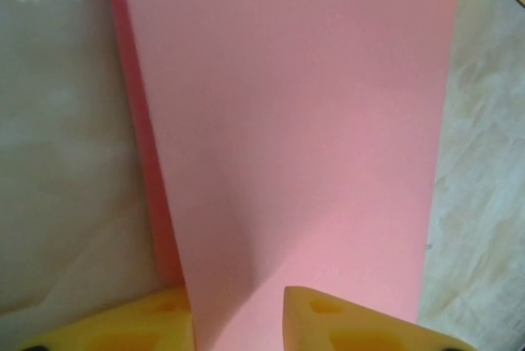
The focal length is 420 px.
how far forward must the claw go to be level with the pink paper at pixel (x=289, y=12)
approximately 1.5 cm
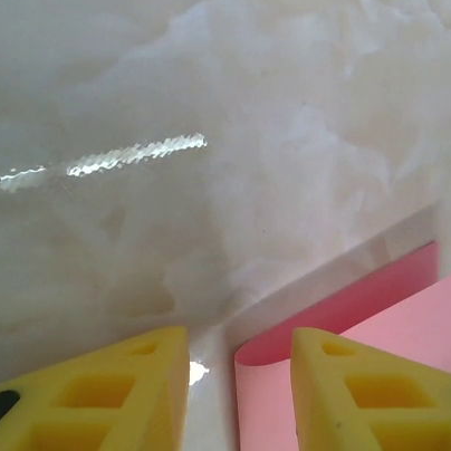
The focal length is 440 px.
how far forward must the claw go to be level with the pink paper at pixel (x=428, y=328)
approximately 5.1 cm
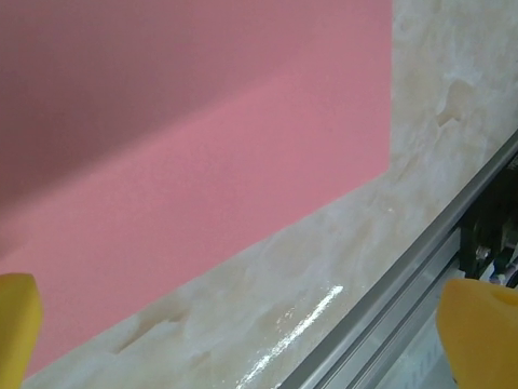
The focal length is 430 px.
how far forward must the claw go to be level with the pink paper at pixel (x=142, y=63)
approximately 4.7 cm
